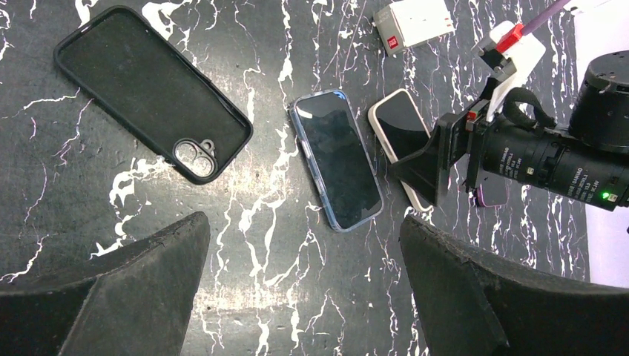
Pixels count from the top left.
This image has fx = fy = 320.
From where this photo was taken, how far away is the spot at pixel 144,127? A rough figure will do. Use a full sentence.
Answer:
The depth at the spot at pixel 144,127 is 26 centimeters.
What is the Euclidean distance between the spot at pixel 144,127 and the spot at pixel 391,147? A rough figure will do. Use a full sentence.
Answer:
As the crow flies, the spot at pixel 144,127 to the spot at pixel 391,147 is 27 centimeters.
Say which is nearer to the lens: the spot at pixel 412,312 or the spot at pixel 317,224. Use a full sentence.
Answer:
Out of the spot at pixel 412,312 and the spot at pixel 317,224, closest to the camera is the spot at pixel 317,224.
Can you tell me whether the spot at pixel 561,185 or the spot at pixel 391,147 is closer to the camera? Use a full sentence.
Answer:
Of the spot at pixel 561,185 and the spot at pixel 391,147, nearest the camera position is the spot at pixel 561,185.
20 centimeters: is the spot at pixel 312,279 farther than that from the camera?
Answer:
Yes.
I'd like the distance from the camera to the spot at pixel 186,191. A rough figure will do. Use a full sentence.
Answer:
The range from the camera to the spot at pixel 186,191 is 28 centimeters.
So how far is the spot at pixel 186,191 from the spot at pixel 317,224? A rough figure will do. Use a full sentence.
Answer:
The real-world distance between the spot at pixel 186,191 and the spot at pixel 317,224 is approximately 14 centimeters.
